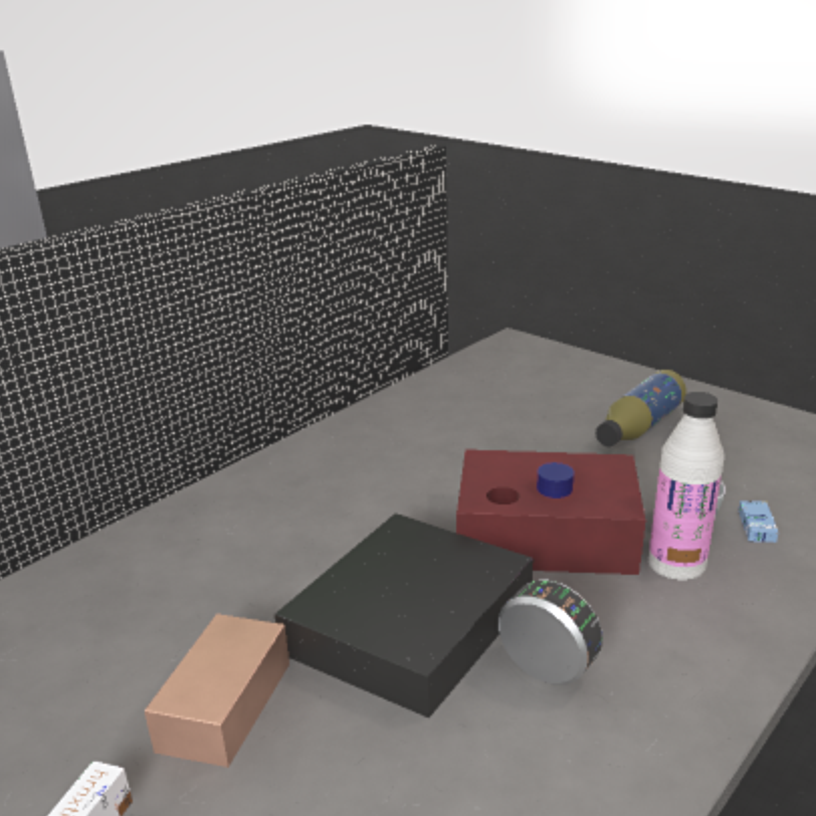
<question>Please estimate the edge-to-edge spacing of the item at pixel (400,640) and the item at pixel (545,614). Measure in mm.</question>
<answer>14 millimeters</answer>
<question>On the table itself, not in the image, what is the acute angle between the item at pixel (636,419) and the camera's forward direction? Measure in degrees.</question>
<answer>41°</answer>
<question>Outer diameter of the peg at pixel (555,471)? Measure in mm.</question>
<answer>36 millimeters</answer>
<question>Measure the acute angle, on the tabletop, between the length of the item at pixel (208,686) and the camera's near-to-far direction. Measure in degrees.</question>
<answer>17°</answer>
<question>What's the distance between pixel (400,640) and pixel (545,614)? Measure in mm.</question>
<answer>121 millimeters</answer>
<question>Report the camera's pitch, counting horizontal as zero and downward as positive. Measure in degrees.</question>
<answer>26°</answer>
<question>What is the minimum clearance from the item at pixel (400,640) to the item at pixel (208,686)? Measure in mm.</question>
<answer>6 millimeters</answer>
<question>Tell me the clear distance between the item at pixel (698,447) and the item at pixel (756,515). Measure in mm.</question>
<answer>61 millimeters</answer>
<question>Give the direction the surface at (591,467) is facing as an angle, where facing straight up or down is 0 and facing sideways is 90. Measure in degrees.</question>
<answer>0°</answer>
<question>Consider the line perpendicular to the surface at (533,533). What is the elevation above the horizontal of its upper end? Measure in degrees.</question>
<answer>0°</answer>
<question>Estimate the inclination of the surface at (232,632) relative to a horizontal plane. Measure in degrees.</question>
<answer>0°</answer>
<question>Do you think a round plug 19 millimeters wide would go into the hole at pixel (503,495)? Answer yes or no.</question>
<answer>Yes</answer>
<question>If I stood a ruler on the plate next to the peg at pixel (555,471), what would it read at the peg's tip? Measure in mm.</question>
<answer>20 millimeters</answer>
